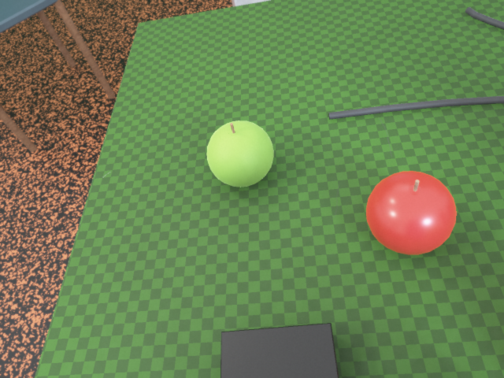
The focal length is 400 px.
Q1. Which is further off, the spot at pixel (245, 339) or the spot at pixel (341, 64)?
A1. the spot at pixel (341, 64)

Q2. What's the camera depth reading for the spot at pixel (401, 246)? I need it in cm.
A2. 28.1 cm

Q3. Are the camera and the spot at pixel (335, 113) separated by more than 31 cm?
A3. yes

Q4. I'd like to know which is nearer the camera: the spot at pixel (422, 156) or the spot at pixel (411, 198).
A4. the spot at pixel (411, 198)

